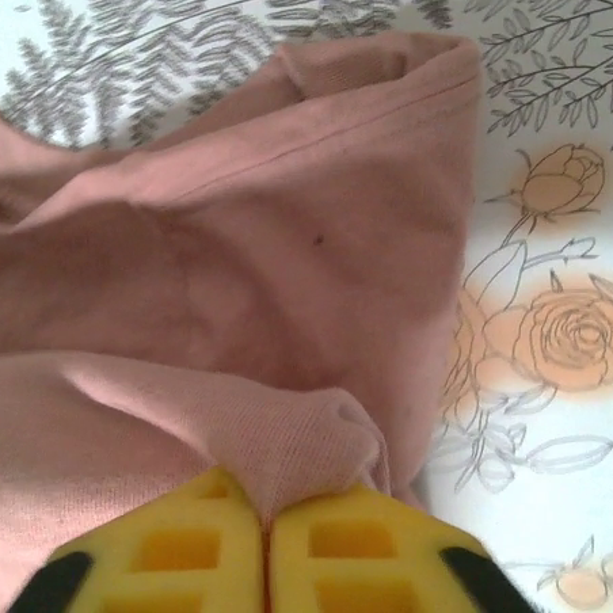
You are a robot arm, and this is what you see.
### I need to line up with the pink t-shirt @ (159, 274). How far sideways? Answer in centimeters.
That's 3.1 centimeters to the left.

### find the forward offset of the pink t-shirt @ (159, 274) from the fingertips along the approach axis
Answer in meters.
Around 0.082 meters to go.

